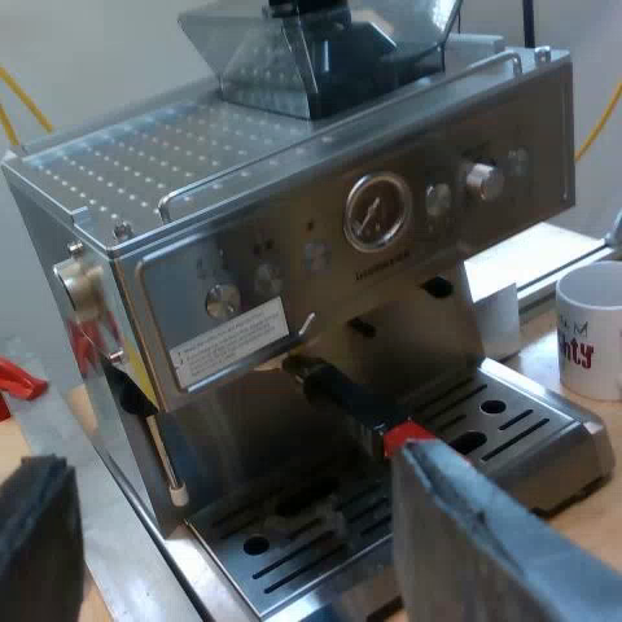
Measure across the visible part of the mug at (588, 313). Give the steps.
Real span ≈ 11.7 cm
Edge pixels: (588, 264), (588, 398)
Span in pixels = 398 - 264 = 134 px
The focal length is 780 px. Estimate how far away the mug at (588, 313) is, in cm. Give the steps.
Depth = focal length × real span / span in pixels = 780 × 11.7 / 134 = 68.1 cm
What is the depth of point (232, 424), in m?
0.584
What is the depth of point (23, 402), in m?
0.813
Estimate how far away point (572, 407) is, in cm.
60.6
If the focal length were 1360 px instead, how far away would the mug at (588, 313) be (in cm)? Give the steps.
Depth = focal length × real span / span in pixels = 1360 × 11.7 / 134 = 118.7 cm
